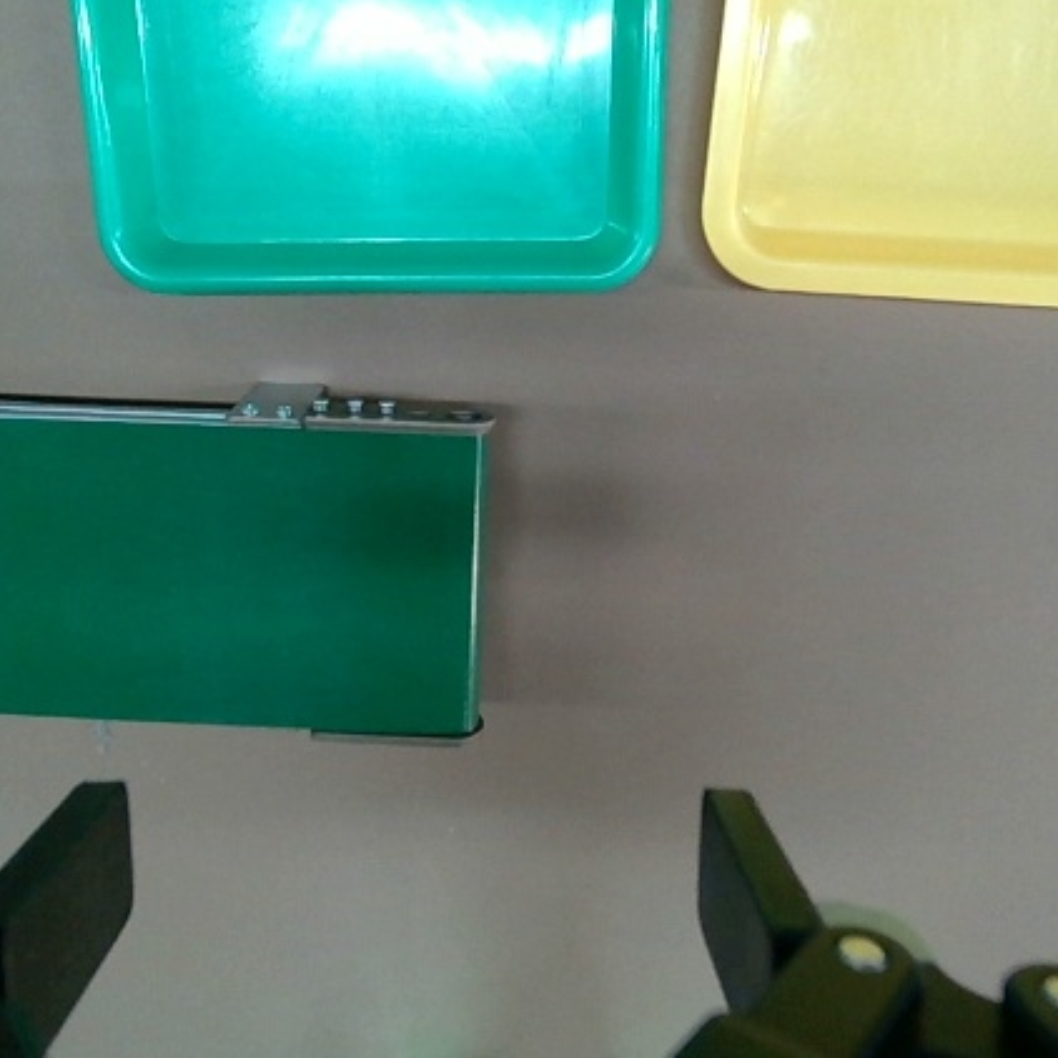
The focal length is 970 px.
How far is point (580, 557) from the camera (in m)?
0.503
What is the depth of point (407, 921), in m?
0.580
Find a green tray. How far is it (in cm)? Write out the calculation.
Position in the image: (362, 66)
Opposite edges: (81, 73), (663, 73)
Size in the image = 663 − 81 = 582 px
True size ≈ 25.0 cm
Depth = focal length × true size ÷ size in the image = 970 × 25.0 ÷ 582 = 41.7 cm
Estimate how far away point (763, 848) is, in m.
0.127
